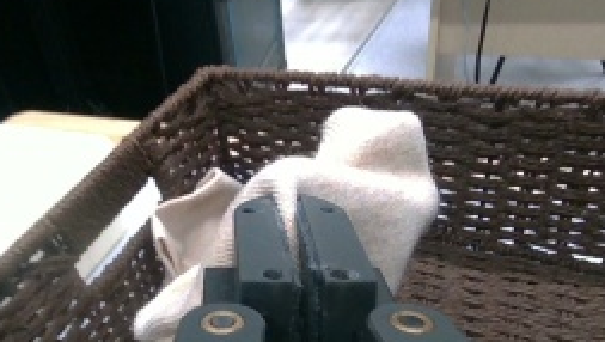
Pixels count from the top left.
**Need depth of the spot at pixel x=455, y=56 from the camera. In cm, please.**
152.8 centimetres

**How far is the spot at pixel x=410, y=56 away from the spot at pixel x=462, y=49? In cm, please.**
79.6 centimetres

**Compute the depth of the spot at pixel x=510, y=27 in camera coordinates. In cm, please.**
143.0 centimetres

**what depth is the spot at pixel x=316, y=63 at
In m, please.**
2.302 metres

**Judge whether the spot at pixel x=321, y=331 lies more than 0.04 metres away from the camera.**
yes

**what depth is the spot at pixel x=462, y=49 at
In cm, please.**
150.3 centimetres

